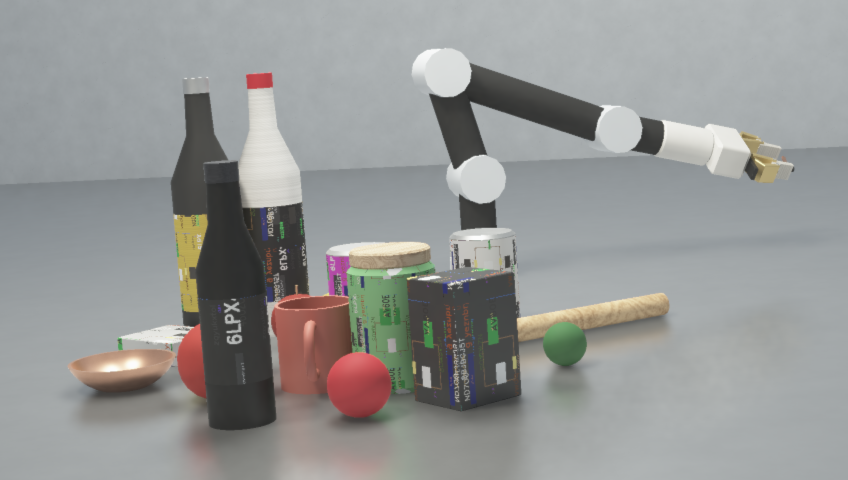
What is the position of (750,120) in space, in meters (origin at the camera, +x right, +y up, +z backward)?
(0.841, 0.308, -3.759)

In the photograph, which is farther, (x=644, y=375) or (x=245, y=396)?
(x=644, y=375)

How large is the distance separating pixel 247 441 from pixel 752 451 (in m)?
0.41

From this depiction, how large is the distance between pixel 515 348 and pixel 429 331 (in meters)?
0.08

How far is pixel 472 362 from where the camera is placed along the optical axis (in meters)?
1.28

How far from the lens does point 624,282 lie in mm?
1887

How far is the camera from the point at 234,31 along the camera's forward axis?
4105mm

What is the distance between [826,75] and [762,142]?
1694 millimetres

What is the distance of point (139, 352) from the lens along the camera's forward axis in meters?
1.51

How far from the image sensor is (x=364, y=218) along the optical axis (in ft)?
9.25

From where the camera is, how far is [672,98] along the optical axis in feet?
12.48

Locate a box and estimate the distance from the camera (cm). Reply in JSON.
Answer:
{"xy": [464, 337], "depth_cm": 127.3}

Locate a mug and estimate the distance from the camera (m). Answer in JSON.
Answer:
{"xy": [311, 341], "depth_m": 1.340}

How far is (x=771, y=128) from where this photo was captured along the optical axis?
12.294 ft

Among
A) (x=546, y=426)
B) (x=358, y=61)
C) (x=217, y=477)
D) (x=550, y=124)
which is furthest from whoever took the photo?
(x=358, y=61)

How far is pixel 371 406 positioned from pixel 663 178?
2.04 metres

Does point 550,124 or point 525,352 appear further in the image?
point 550,124

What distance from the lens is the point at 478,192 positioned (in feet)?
6.40

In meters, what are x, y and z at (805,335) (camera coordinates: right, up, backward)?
(0.390, -0.098, -1.492)
